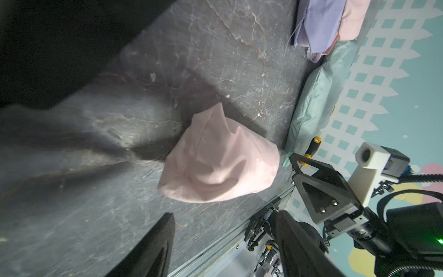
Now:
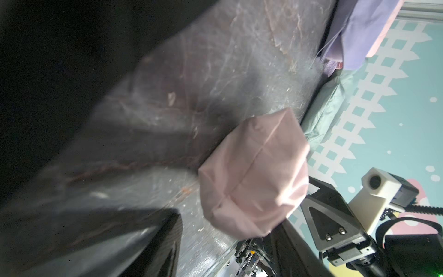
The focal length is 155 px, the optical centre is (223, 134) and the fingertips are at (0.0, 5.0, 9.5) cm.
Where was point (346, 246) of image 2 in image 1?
[340, 217]
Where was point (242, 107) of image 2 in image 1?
[213, 87]
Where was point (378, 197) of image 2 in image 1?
[370, 169]
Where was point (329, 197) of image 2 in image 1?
[327, 176]
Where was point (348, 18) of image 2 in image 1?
[306, 8]
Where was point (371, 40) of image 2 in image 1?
[332, 24]
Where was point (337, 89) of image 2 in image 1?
[321, 72]
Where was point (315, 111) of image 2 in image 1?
[304, 95]
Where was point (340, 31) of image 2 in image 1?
[302, 20]
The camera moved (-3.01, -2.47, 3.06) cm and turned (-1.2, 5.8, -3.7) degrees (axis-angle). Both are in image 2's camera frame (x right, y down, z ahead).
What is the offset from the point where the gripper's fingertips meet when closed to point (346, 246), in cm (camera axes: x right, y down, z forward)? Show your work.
Match in image 1: (340, 217)
Lens distortion: small
With the camera's turn undone = (340, 217) rotated by (1.2, -5.8, 3.7) degrees = (311, 214)
Parallax in x = 311 - 346 = -35 px
Pixels from centre = 311 - 223 = 88 px
Depth = (focal length * move right - pixels from centre * move ahead) / parallax = (155 * (-3.01) - 88 * 3.06) / (-35) = (-466.55 - 269.28) / (-35) = -735.83 / (-35) = 21.0 cm
Right of the camera ≈ 16.7 cm
Down from the camera ≈ 14.3 cm
Offset = (right, down, depth) - fingertips = (16.7, 14.3, 21.0) - (0.0, 5.0, 9.5) = (16.7, 9.3, 11.5) cm
Would closing now pinch that exact spot? no
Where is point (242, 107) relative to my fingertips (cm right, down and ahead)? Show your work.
Match in image 1: (213, 87)
Lens distortion: small
With the camera's turn undone = (213, 87) rotated by (1.2, -5.8, 3.7) degrees = (200, 82)
Parallax in x = 200 - 242 = -42 px
Pixels from centre = 200 - 223 = -23 px
Depth = (focal length * move right - pixels from centre * move ahead) / parallax = (155 * (-3.01) - (-23) * 3.06) / (-42) = (-466.55 - (-70.38)) / (-42) = -396.17 / (-42) = 9.4 cm
Right of the camera = (x - centre x) * depth / focal length = (242 - 223) * 9.4 / 155 = 1.2 cm
Down from the camera = (y - centre y) * depth / focal length = (107 - 134) * 9.4 / 155 = -1.6 cm
Offset = (right, down, depth) - fingertips = (1.2, -1.6, 9.4) - (0.0, 5.0, 9.5) = (1.2, -6.6, -0.1) cm
Would closing now pinch that exact spot? no
